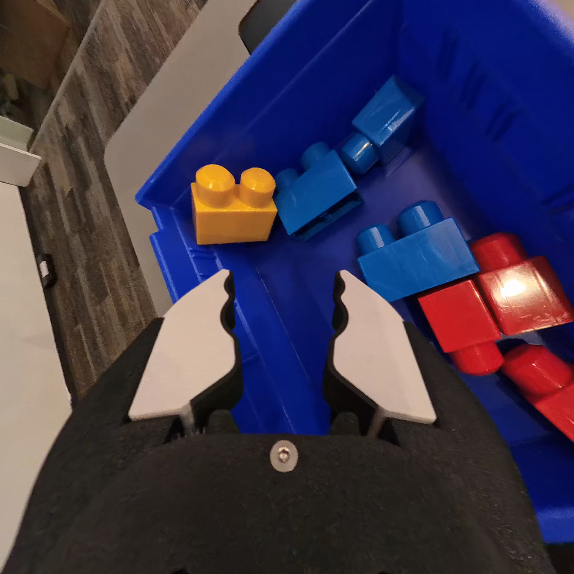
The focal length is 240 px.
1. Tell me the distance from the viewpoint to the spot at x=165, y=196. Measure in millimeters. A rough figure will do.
190
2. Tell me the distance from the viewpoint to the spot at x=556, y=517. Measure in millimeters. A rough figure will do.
119
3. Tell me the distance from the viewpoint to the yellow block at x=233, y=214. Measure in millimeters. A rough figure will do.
186
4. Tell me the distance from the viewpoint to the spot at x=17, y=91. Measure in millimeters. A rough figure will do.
2358
